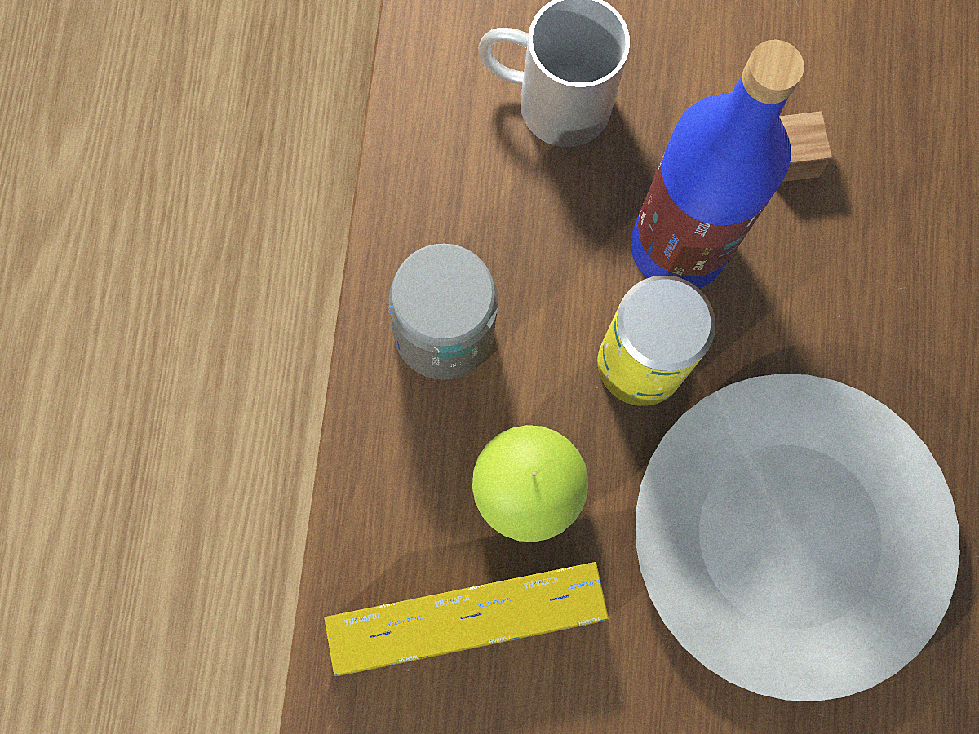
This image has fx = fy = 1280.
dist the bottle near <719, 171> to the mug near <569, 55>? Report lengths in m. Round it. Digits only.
0.27
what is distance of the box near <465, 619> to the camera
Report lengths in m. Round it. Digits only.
0.87
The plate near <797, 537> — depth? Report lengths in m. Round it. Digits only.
0.93
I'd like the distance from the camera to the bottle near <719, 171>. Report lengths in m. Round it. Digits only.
0.78
